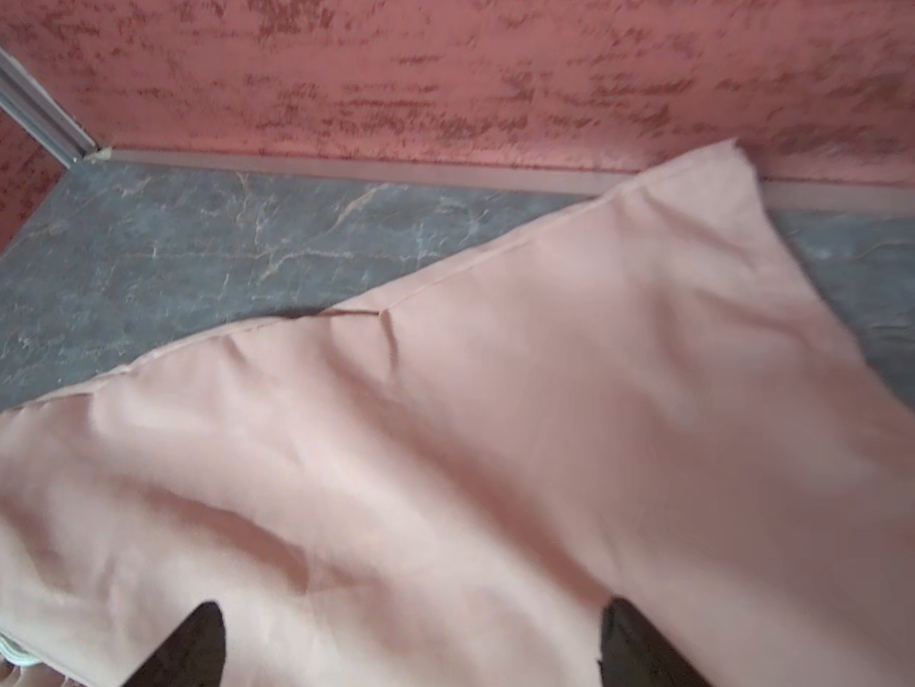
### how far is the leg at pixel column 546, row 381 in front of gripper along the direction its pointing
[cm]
about 15.6 cm

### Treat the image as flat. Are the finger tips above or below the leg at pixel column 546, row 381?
below

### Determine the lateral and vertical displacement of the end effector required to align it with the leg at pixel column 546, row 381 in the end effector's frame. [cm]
right 7.6 cm / down 3.9 cm

